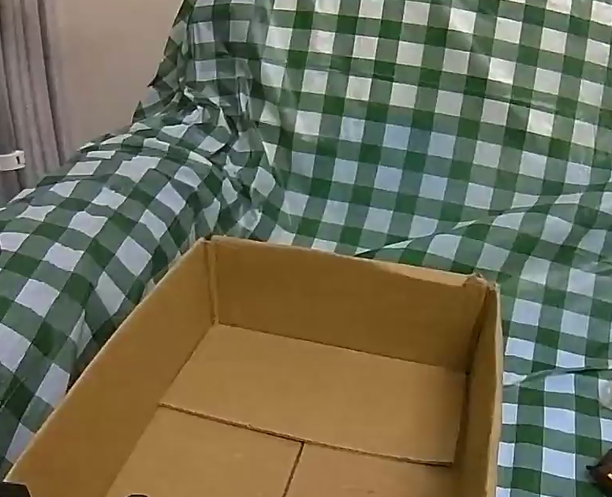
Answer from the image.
Next: point (31, 250) or point (412, 79), which is closer to the camera?
Point (31, 250).
For this image, determine the depth of point (531, 375).
About 56.4 centimetres.
Camera distance of point (443, 301)?
About 50.8 centimetres.
Guess how far point (494, 333) is from the lens.
About 43.3 centimetres.
Has point (184, 176) got more than 40 centimetres of space between it and the camera? Answer yes or no.
Yes.
